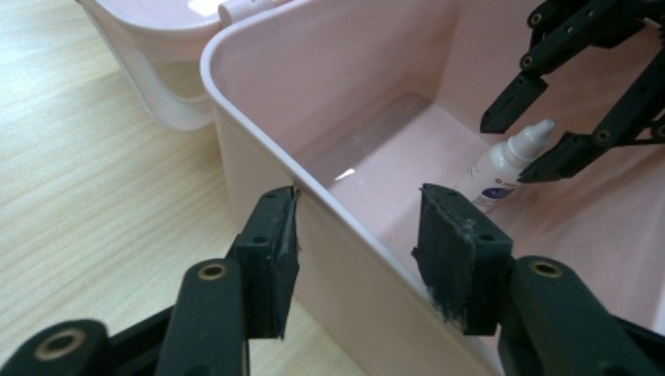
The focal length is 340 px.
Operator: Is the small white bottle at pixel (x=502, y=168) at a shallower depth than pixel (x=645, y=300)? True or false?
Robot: false
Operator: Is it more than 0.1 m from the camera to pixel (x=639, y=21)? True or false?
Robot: true
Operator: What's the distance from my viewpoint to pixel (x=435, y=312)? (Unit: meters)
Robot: 0.079 m
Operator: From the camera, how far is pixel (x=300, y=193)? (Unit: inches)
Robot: 3.8 in
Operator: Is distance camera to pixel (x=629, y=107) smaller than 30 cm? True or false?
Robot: true
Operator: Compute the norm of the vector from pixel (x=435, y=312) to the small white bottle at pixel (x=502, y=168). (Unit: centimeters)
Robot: 16.1 cm
